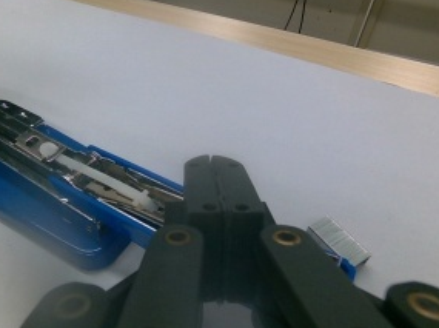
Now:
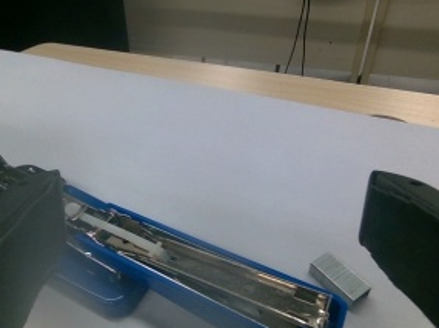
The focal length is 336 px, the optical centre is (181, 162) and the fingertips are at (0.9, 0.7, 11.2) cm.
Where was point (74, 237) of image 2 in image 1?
[49, 181]
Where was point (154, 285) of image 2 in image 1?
[137, 237]
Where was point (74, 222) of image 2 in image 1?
[50, 164]
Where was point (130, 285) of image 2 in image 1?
[109, 237]
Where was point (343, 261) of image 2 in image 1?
[342, 227]
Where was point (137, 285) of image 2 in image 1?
[118, 237]
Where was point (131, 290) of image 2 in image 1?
[111, 242]
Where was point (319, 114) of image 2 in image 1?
[322, 73]
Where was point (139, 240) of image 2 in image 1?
[123, 188]
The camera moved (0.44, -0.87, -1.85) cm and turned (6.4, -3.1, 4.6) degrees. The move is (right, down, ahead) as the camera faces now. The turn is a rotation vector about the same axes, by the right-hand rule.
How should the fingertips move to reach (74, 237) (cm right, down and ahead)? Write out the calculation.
Same point in image 1: (49, 181)
Lens distortion: small
With the camera's turn undone = (49, 181) rotated by (-6.4, 3.1, -4.6) degrees = (71, 228)
Shift in y = 228 - 237 = -9 px, too small to triangulate
Estimated depth: about 16.1 cm
Right of the camera = (x - centre x) * depth / focal length = (74 - 181) * 16.1 / 336 = -5.1 cm
Down from the camera = (y - centre y) * depth / focal length = (237 - 162) * 16.1 / 336 = 3.6 cm
From the fingertips = (right, down, depth) - fingertips = (-5.1, 3.6, 16.1) - (0.9, 0.7, 11.2) = (-6.0, 2.9, 4.9) cm
Between the fingers? no
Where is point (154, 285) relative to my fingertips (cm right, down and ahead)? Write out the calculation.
Same point in image 1: (137, 237)
Lens distortion: small
With the camera's turn undone = (137, 237) rotated by (-6.4, 3.1, -4.6) degrees = (162, 280)
Shift in x = 162 - 154 = 8 px, too small to triangulate
Estimated depth: about 13.9 cm
Right of the camera = (x - centre x) * depth / focal length = (154 - 181) * 13.9 / 336 = -1.1 cm
Down from the camera = (y - centre y) * depth / focal length = (285 - 162) * 13.9 / 336 = 5.1 cm
From the fingertips = (right, down, depth) - fingertips = (-1.1, 5.1, 13.9) - (0.9, 0.7, 11.2) = (-2.0, 4.4, 2.7) cm
Between the fingers? no
